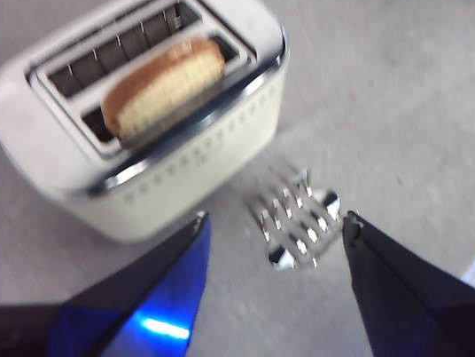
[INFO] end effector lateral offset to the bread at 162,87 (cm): 8.8 left
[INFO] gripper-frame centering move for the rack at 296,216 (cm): 2.3 right, 18.3 down
